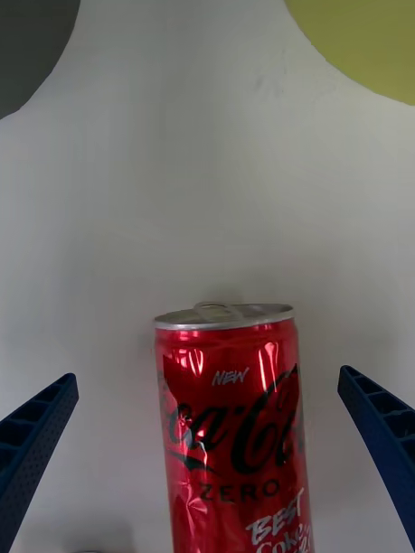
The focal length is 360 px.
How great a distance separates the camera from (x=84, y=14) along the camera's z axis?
0.16m

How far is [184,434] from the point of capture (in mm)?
112

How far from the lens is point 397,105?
0.16 meters

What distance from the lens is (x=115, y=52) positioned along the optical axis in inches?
6.39

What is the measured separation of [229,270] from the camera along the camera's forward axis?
0.16 meters

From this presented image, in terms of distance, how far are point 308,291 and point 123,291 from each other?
84mm

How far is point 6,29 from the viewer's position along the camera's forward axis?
0.13 meters

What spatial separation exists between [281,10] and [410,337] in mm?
158

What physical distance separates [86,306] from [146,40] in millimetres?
126

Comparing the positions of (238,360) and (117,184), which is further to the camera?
(117,184)

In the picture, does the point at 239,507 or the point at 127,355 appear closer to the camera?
the point at 239,507

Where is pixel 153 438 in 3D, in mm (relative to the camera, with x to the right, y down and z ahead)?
(-25, 75, 162)

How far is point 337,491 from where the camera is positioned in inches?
6.25

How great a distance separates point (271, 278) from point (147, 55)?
0.12 metres

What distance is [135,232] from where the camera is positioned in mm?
162

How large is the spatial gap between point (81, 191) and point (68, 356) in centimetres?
7.7

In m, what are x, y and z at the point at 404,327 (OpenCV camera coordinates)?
(0.088, 0.023, 0.157)

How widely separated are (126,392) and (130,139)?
0.382 ft

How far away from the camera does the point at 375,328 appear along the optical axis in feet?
0.52

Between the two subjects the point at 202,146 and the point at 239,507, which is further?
the point at 202,146

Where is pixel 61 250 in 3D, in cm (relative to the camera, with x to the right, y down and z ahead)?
(-6.7, -1.2, 16.4)
